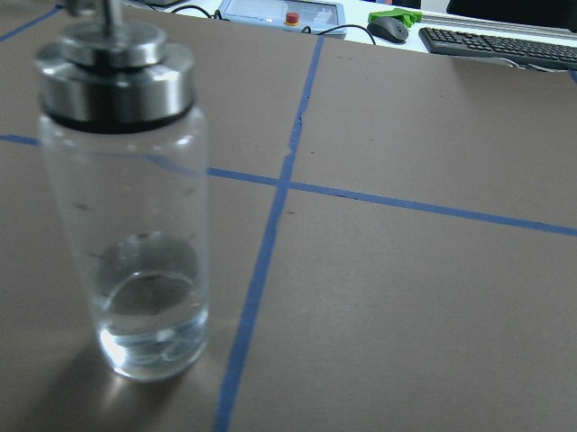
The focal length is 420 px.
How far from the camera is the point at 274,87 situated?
511 millimetres

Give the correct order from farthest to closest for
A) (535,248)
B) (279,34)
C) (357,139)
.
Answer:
(279,34) → (357,139) → (535,248)

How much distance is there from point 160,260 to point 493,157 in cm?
38.7

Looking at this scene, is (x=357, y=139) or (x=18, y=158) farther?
(x=357, y=139)

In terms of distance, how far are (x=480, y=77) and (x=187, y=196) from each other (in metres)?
0.58

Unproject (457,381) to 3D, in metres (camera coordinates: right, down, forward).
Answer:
(0.099, 0.099, 0.247)

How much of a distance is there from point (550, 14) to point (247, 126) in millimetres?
644

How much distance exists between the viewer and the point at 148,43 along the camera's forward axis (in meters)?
0.14

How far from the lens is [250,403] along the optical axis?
223 millimetres

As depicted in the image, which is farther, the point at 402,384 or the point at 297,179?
the point at 297,179

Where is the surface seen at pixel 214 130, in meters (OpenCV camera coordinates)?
(-0.077, -0.086, 0.423)

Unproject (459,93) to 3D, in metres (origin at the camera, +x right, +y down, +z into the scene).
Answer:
(0.229, -0.164, 0.562)

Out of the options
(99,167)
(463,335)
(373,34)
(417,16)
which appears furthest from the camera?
(417,16)

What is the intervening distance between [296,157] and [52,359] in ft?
0.85

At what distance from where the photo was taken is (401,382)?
242mm

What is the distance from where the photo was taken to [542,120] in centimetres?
52.9

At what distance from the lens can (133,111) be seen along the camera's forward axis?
0.14 metres

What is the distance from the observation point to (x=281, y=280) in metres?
0.29

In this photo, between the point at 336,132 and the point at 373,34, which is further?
the point at 373,34

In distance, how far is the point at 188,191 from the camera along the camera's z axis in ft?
0.57

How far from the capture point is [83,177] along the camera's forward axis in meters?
0.15

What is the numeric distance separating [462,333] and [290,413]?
4.98 inches

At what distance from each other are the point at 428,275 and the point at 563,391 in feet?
0.34
